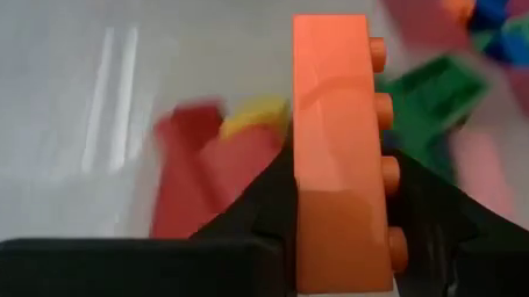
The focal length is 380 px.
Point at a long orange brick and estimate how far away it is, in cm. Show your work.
Location: (331, 109)
Edge pixels: (293, 154), (380, 152)
Span in pixels = sqrt((380 - 293)**2 + (154 - 152)**2) = 87 px
Actual span ~ 2.0 cm
Distance = focal length * actual span / span in pixels = 380 * 2.0 / 87 = 8.7 cm
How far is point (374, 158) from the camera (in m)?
0.084
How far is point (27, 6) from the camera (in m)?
0.284
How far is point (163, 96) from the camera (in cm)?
25.4
